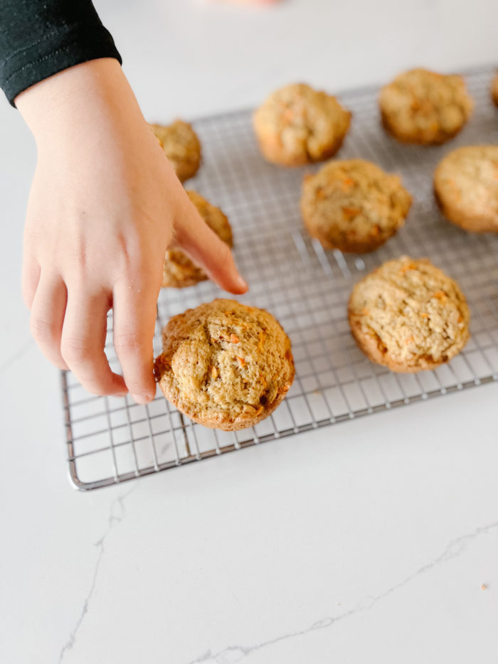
How far into the scene is point column 291, row 202, counting from the camera? Answer: about 521 mm
how far away is the muffin seen at column 224, row 365 from the camera in this shot Answer: about 368 mm
how about point column 449, row 298, is it farther than 700 mm from the camera Answer: no
What distance is point column 472, row 252 from the camera at? Answer: about 493 mm
What distance separates point column 317, row 441 from the camera? Answer: about 425 mm
Kindly provide the distance between the muffin seen at column 224, row 365 and point column 291, row 202. Answer: about 192 mm
